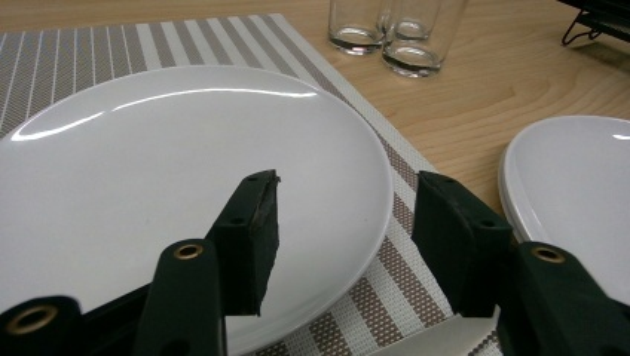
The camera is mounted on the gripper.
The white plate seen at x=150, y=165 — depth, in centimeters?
19.9 cm
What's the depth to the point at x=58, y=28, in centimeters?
30.6 cm
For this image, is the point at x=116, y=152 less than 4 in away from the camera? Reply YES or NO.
NO
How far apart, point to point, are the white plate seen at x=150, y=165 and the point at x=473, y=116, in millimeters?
285 mm
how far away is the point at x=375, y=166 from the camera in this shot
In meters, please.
0.213 m
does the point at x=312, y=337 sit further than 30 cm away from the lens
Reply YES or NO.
NO
